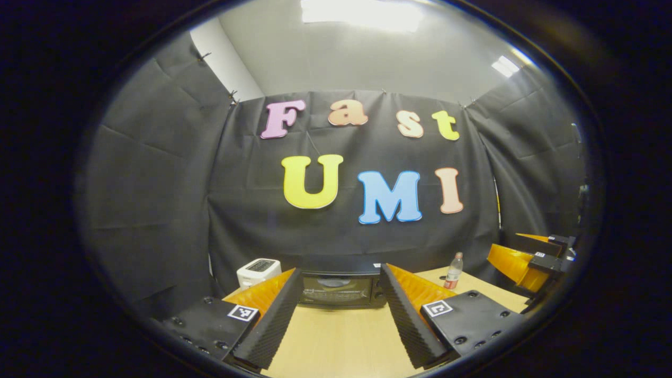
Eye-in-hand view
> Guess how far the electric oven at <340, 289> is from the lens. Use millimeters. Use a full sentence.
The electric oven at <340, 289> is at a depth of 516 millimeters.
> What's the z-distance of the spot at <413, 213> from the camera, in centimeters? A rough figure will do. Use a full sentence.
The camera is separated from the spot at <413, 213> by 88 centimeters.
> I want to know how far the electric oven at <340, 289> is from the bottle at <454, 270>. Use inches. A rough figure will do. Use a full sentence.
The distance separating the electric oven at <340, 289> and the bottle at <454, 270> is roughly 19 inches.
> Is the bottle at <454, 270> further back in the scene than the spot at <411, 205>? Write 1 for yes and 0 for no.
0
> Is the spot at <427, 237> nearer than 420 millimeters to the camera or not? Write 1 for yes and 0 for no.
0
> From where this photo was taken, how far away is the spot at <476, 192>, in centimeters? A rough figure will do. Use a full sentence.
The camera sees the spot at <476, 192> at a depth of 89 centimeters.
